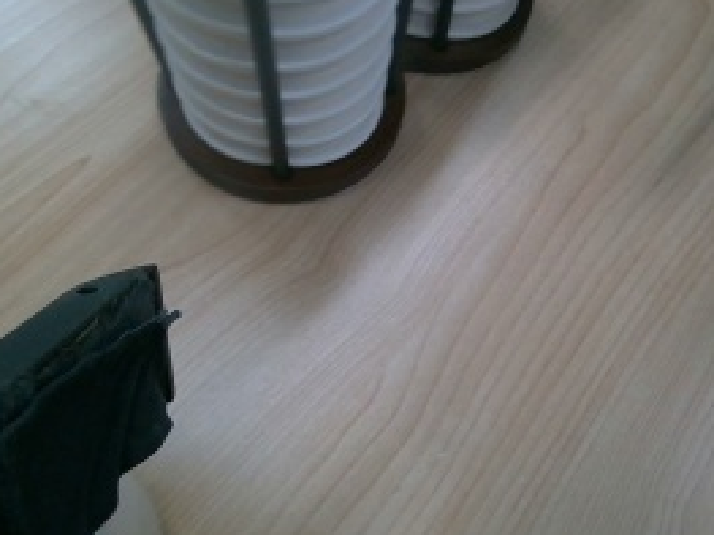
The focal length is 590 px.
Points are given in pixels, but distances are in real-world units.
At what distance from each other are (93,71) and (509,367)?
22.3cm

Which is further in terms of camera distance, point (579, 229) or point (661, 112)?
point (661, 112)

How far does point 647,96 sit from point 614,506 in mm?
200

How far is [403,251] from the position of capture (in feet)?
0.804

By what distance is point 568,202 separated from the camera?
26.0 cm

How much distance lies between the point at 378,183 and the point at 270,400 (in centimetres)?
10.3

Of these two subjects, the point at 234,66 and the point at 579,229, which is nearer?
the point at 234,66

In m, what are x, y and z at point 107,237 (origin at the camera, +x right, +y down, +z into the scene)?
(-0.098, -0.012, 0.240)

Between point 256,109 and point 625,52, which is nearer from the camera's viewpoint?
point 256,109

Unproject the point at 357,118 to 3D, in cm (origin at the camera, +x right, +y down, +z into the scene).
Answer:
(0.0, -5.8, 23.1)

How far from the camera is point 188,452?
208 millimetres

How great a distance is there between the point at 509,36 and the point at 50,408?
0.905 ft

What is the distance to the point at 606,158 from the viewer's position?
271mm

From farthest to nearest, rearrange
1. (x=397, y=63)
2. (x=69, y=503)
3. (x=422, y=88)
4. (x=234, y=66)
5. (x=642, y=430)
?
(x=422, y=88) > (x=397, y=63) > (x=642, y=430) > (x=234, y=66) > (x=69, y=503)

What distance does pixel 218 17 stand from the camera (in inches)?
6.94

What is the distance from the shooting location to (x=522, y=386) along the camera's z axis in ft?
0.736

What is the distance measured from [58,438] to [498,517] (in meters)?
0.175

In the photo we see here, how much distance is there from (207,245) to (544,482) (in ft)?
0.519

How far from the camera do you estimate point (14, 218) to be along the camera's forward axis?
241 millimetres

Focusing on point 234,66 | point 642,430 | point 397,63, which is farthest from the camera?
point 397,63

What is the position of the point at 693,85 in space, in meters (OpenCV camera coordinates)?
(0.175, -0.095, 0.294)

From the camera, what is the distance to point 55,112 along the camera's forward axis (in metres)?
0.263

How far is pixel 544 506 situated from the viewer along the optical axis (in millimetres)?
207
